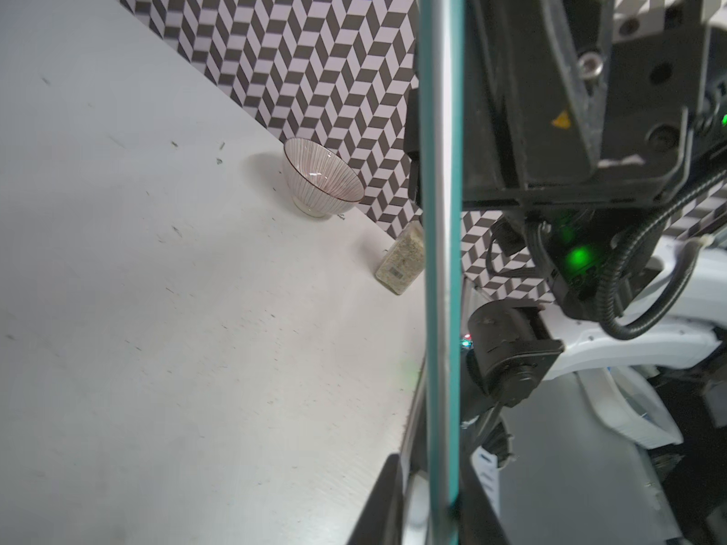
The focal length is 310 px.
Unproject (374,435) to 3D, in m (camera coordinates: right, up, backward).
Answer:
(0.012, -0.148, -0.287)

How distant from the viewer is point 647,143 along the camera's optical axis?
0.262 ft

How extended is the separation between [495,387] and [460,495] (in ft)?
0.713

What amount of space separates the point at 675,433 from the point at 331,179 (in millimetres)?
807

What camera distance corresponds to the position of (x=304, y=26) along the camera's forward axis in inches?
20.34

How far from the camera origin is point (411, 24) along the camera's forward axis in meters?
0.466

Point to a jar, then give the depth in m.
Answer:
(401, 264), 0.426 m

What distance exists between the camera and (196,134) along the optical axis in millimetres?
433

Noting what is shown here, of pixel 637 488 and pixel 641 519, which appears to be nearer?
pixel 641 519

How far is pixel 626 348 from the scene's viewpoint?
24.3cm

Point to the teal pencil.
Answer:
(440,283)

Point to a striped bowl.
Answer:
[323, 182]

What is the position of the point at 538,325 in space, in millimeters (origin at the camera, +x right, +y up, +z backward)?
(168, -47, -269)

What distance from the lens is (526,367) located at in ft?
0.800

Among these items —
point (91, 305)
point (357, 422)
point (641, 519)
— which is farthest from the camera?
point (641, 519)

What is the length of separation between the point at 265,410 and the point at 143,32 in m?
0.547

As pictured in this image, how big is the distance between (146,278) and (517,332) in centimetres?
31.9

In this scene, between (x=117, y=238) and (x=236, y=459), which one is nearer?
(x=236, y=459)

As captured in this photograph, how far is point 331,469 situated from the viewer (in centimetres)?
24.8

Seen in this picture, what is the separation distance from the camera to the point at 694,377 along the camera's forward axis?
0.245 metres
